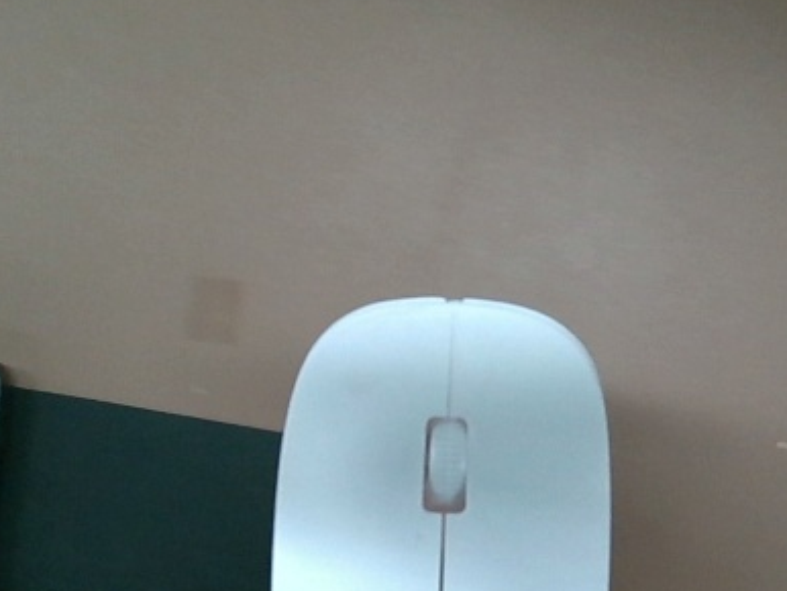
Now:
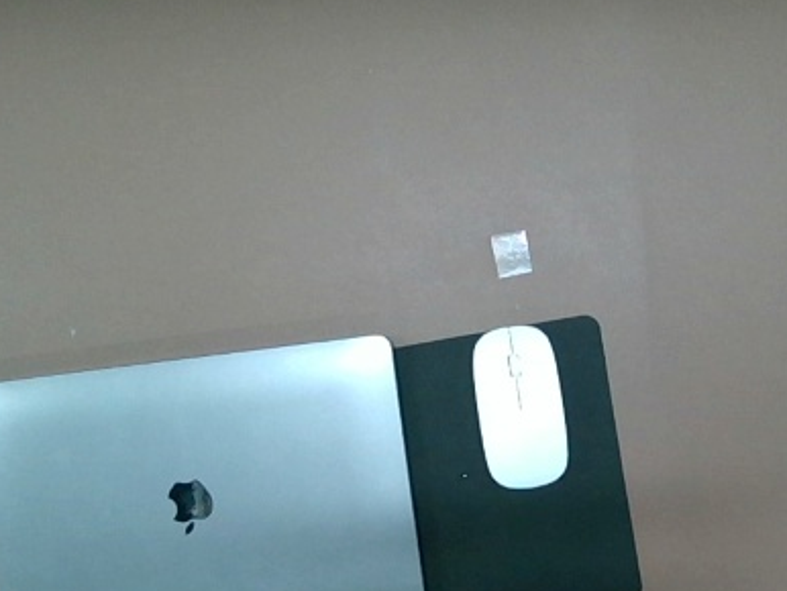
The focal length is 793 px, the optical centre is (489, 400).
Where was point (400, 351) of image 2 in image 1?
[20, 393]
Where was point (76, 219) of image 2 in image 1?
out of view
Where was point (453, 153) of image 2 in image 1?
[176, 136]
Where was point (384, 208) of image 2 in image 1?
[56, 183]
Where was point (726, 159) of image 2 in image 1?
[569, 280]
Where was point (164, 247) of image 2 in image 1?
out of view
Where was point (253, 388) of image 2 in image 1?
out of view
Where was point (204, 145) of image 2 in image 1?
out of view
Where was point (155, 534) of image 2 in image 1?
out of view
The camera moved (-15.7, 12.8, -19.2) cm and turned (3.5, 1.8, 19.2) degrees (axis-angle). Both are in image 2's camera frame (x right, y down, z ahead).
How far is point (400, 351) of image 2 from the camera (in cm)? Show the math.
In image 1: (20, 393)
Lens distortion: small
Without the rotation = (20, 393) rotated by (-3.5, -1.8, -19.2) degrees = (15, 604)
Parallax in x = 15 - 400 = -385 px
Pixels from centre = 15 - 489 = -474 px
Depth = (focal length × move right - pixels from centre × move ahead) / parallax = (793 × (-15.7) - (-474) × (-19.2)) / (-385) = (-12450.1 - 9100.8) / (-385) = -21550.9 / (-385) = 56.0 cm
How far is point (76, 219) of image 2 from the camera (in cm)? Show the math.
In image 1: out of view, so can't triangulate
Depth ≈ 55.3 cm
